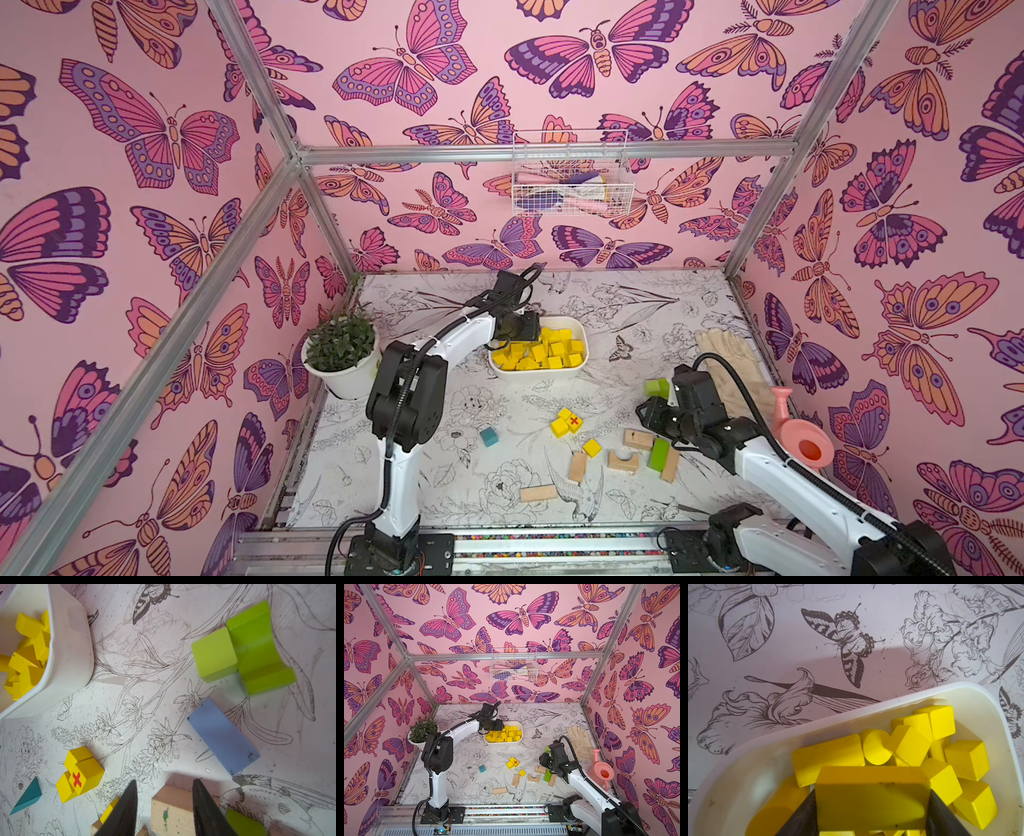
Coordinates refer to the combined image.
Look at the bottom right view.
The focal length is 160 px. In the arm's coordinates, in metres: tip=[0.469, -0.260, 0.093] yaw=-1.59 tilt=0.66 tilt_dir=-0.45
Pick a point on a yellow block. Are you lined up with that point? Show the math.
Yellow block: at (870, 804)
Spot straight below the gripper: (873, 797)
Gap right in the picture: about -0.006 m
Gap up in the picture: about 0.003 m
Picture right, in the arm's axes = (cos(yaw), sin(yaw)) = (cos(-1.59), sin(-1.59)) = (-0.019, -1.000)
Picture up, in the arm's axes = (-sin(yaw), cos(yaw)) = (1.000, -0.019)
Move = gap right * picture right + gap up * picture up = -0.006 * (-0.019, -1.000) + 0.003 * (1.000, -0.019) = (0.003, 0.006) m
Target = tip + move = (0.469, -0.260) + (0.003, 0.006) = (0.472, -0.254) m
Distance to move = sqrt(0.003^2 + 0.006^2) = 0.007 m
Lined up (within 0.02 m)? 0.007 < 0.02, so yes
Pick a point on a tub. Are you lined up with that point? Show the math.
Tub: at (983, 708)
Spot straight below the gripper: (873, 797)
Gap right in the picture: about 0.118 m
Gap up in the picture: about 0.057 m
Picture right, in the arm's axes = (cos(yaw), sin(yaw)) = (cos(-1.59), sin(-1.59)) = (-0.019, -1.000)
Picture up, in the arm's axes = (-sin(yaw), cos(yaw)) = (1.000, -0.019)
Move = gap right * picture right + gap up * picture up = 0.118 * (-0.019, -1.000) + 0.057 * (1.000, -0.019) = (0.055, -0.119) m
Target = tip + move = (0.469, -0.260) + (0.055, -0.119) = (0.524, -0.379) m
Distance to move = sqrt(0.055^2 + (-0.119)^2) = 0.131 m
Lined up (within 0.02 m)? 0.131 >= 0.02, so no
